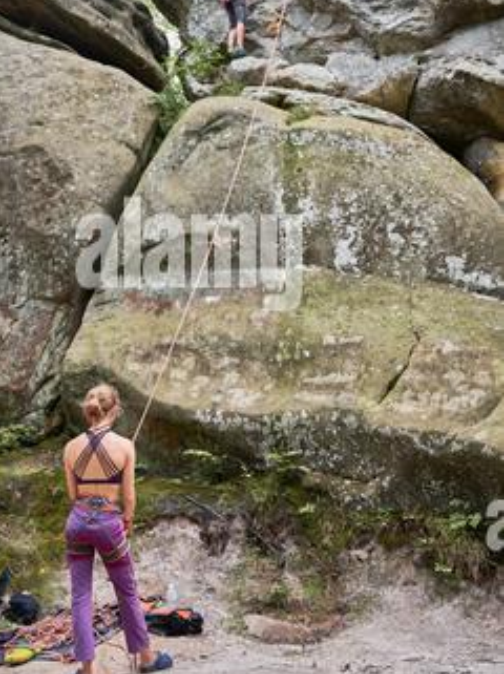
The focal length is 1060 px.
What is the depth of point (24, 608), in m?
8.62
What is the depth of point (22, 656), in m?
7.71
